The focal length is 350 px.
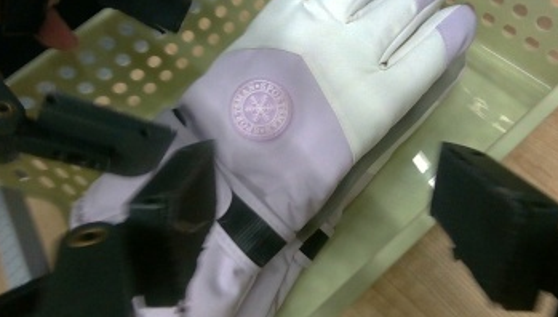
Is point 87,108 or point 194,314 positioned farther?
point 194,314

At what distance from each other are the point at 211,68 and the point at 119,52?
0.234 feet

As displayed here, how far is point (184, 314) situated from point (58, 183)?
0.114 metres

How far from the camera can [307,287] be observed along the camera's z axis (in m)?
0.197

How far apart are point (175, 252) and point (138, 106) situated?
0.660 feet

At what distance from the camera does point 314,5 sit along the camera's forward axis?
176mm

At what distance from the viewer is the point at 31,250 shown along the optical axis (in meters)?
0.156

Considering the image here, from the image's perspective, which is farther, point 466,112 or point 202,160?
point 466,112

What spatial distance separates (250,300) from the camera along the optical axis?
0.177 m

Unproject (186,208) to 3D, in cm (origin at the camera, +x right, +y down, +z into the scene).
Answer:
(-2.0, 1.1, 7.5)

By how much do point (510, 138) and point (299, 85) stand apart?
90 millimetres

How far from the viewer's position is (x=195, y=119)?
0.591ft

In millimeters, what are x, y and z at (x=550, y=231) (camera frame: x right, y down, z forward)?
(51, 14, 63)

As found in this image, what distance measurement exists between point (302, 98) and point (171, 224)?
0.109 m

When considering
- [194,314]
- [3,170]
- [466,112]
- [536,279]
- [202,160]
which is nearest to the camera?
[536,279]

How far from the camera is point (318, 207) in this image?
158 millimetres

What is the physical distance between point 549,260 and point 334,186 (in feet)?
0.314

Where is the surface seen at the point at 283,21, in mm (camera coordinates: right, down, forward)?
(3, -71, 178)

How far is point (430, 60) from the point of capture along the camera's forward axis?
0.528 ft

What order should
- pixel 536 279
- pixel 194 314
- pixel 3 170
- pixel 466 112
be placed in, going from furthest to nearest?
pixel 466 112
pixel 3 170
pixel 194 314
pixel 536 279

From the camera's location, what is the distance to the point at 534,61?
20.4 centimetres

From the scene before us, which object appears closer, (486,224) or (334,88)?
(486,224)

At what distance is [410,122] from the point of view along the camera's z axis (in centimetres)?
19.5
